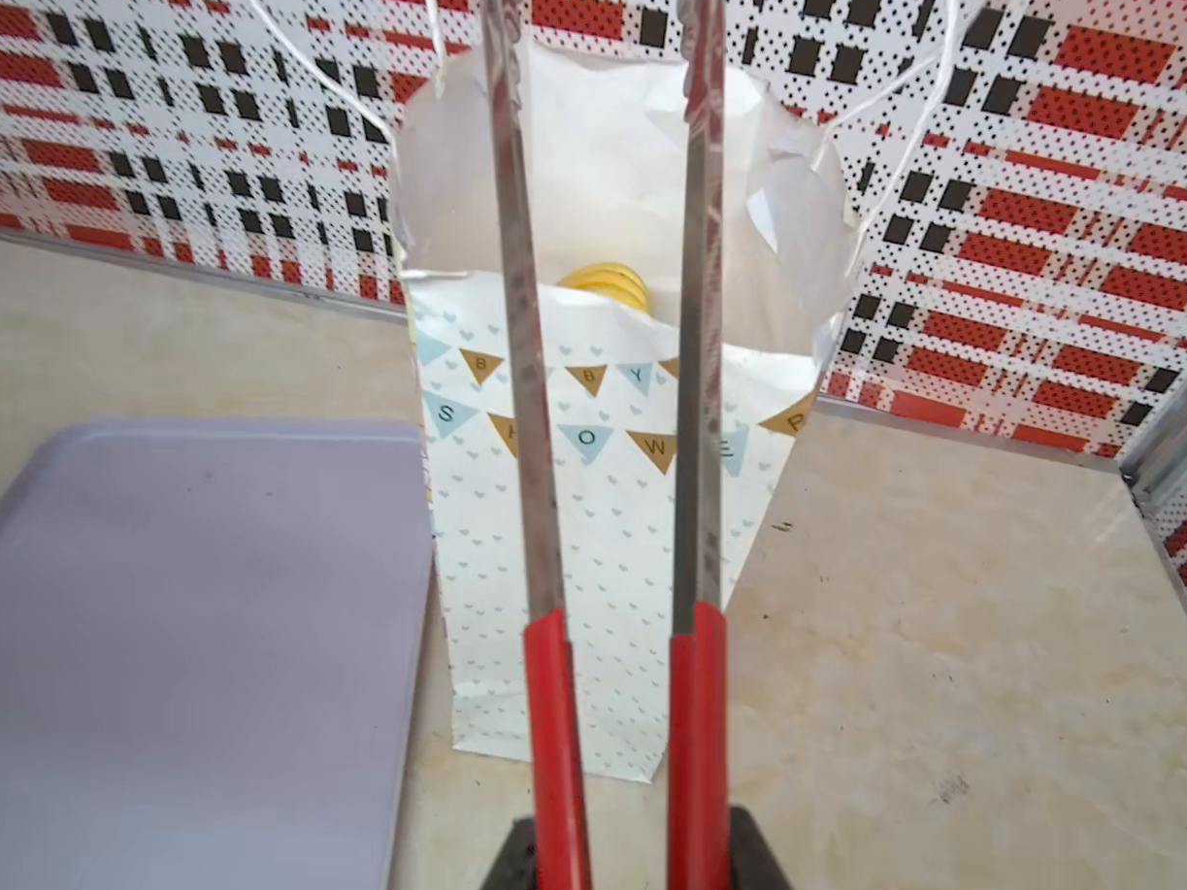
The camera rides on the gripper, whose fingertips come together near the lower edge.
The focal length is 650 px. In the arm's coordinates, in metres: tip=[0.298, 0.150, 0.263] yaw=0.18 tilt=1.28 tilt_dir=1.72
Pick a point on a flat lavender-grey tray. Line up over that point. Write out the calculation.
Flat lavender-grey tray: at (92, 679)
Spot straight below the gripper: (623, 866)
Error right in the picture ≈ -0.263 m
Error up in the picture ≈ 0.157 m
Picture right, in the arm's axes = (cos(yaw), sin(yaw)) = (cos(0.18), sin(0.18)) = (0.984, 0.179)
Picture up, in the arm's axes = (-sin(yaw), cos(yaw)) = (-0.179, 0.984)
Move = error right × picture right + error up × picture up = -0.263 × (0.984, 0.179) + 0.157 × (-0.179, 0.984) = (-0.287, 0.107) m
Target = tip + move = (0.298, 0.150) + (-0.287, 0.107) = (0.011, 0.257) m
Length of the move = √((-0.287)² + 0.107²) = 0.306 m
Lined up before moving (within 0.02 m)? 0.306 ≥ 0.02, so no
